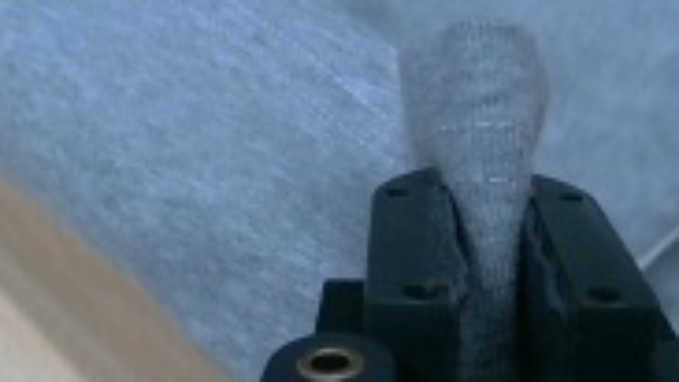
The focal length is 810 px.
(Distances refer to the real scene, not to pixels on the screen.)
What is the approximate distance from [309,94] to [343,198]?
0.072ft

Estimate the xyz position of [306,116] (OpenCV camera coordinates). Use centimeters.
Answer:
(-0.5, -1.2, 13.3)

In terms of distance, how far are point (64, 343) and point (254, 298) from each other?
0.076m

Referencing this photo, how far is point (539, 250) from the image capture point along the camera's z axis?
89 mm

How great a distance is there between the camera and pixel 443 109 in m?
0.119

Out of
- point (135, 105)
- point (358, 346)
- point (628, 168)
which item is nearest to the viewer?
point (358, 346)

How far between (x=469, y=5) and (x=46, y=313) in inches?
4.98

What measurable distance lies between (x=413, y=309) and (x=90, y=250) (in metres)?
0.132

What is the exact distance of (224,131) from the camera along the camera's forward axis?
133 mm

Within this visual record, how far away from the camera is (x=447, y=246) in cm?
8.8

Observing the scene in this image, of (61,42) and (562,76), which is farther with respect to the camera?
(562,76)

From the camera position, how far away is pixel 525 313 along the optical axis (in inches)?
3.57

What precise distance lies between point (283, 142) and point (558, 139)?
0.254 feet

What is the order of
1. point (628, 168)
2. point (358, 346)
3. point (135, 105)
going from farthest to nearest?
point (628, 168)
point (135, 105)
point (358, 346)

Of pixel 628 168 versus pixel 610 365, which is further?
pixel 628 168

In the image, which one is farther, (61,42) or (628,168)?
(628,168)

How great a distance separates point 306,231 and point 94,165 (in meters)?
0.039

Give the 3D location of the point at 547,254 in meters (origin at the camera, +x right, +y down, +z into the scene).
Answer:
(0.023, 0.007, 0.087)

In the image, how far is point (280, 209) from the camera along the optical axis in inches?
4.85

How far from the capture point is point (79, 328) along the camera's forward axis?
178 mm

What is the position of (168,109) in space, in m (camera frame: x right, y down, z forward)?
(-0.028, -0.013, 0.137)

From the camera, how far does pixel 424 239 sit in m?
0.087

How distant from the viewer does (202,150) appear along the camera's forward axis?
0.132 meters
